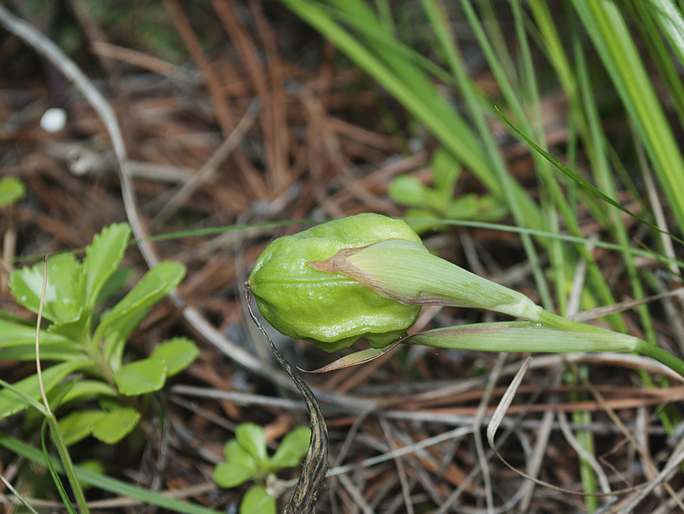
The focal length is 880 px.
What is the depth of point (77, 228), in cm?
24.3
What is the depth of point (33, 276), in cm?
17.4
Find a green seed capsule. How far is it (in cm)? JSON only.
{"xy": [329, 293], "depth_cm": 13.6}
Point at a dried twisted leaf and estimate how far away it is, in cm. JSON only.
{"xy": [309, 474], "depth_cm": 14.7}
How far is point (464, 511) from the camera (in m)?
0.185
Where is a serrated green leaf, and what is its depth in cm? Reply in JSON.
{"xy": [137, 305], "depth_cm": 16.9}
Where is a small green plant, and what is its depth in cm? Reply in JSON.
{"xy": [443, 197], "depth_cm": 22.9}
